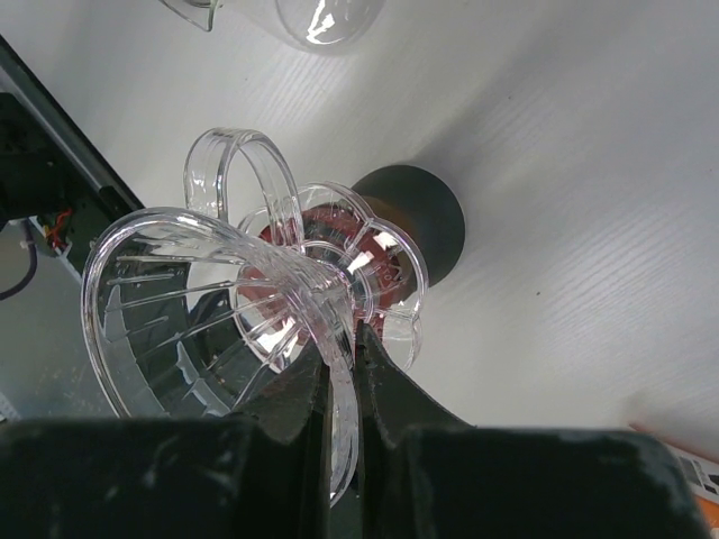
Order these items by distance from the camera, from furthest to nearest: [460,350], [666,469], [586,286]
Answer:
1. [460,350]
2. [586,286]
3. [666,469]

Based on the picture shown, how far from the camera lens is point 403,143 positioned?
0.300 metres

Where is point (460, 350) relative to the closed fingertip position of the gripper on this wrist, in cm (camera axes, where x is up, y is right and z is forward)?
(-3.8, 7.9, 18.1)

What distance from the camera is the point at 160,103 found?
379 mm

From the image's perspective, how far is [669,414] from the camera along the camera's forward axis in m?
0.281

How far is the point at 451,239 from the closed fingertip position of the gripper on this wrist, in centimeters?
15.9

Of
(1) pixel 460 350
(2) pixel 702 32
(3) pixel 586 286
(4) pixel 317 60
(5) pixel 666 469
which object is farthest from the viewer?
(1) pixel 460 350

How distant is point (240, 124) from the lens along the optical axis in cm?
35.0

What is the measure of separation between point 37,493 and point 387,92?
30.0 cm

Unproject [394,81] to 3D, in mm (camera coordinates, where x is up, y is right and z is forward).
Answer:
(127, 23, 289)

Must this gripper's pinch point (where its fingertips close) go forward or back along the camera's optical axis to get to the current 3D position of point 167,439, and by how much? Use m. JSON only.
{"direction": "back", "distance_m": 0.117}

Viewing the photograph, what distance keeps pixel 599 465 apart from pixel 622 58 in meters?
0.271

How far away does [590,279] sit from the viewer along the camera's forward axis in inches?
10.86

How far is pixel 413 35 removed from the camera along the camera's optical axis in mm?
276

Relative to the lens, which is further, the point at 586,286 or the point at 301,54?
the point at 301,54

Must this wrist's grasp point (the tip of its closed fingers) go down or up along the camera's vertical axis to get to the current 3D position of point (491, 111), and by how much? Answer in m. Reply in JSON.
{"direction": "up", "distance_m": 0.120}

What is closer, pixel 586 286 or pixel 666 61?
pixel 666 61

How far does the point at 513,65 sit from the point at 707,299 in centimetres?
17.6

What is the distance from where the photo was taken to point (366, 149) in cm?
31.3

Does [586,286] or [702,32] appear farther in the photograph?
[586,286]

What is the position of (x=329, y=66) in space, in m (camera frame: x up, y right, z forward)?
(0.144, -0.021, 0.305)

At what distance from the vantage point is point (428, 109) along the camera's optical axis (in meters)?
0.286

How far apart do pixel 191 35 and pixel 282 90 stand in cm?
9.3

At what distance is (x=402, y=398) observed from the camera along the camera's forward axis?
85mm

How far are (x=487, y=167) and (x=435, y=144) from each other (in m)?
0.037

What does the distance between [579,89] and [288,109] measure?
0.196 metres

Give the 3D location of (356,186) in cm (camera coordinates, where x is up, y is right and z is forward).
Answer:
(6.2, -0.2, 31.8)
